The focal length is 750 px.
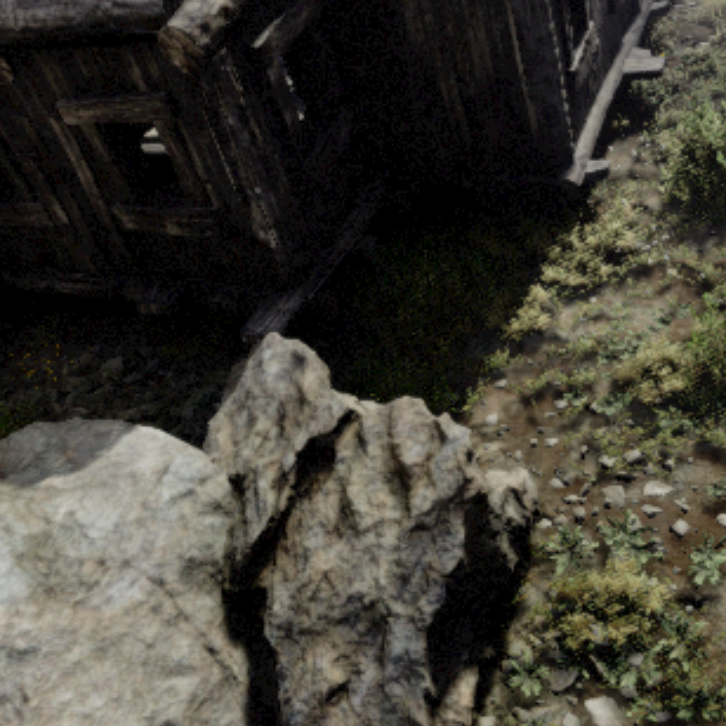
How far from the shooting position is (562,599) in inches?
205

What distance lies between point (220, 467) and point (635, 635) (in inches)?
128

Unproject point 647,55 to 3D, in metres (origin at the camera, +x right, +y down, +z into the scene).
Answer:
(4.05, -4.35, 10.15)

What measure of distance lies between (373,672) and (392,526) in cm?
85

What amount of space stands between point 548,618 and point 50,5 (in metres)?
6.52

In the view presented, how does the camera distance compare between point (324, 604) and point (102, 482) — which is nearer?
point (324, 604)

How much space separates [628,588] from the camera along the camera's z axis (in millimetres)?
5101

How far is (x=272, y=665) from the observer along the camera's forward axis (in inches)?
196

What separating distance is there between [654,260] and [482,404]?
255cm

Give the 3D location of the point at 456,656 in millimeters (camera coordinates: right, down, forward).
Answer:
(608, 1826, 4659)

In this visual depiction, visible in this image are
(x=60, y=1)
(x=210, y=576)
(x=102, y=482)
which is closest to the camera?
(x=210, y=576)

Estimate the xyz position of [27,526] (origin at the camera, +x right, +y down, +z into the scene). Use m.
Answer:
(-2.21, 1.11, 5.54)

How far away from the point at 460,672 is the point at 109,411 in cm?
510

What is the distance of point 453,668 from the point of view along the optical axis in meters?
4.61

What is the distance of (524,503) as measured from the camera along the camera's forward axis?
5.34 m

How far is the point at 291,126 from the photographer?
25.1 feet

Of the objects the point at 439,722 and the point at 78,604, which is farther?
the point at 78,604

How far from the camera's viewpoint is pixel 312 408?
572 cm

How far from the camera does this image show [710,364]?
243 inches

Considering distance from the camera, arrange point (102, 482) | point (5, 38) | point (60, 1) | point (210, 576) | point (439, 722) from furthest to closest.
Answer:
point (5, 38) → point (60, 1) → point (102, 482) → point (210, 576) → point (439, 722)

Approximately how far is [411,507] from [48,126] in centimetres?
577

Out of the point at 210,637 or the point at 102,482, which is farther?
the point at 102,482

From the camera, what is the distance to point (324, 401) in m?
5.63
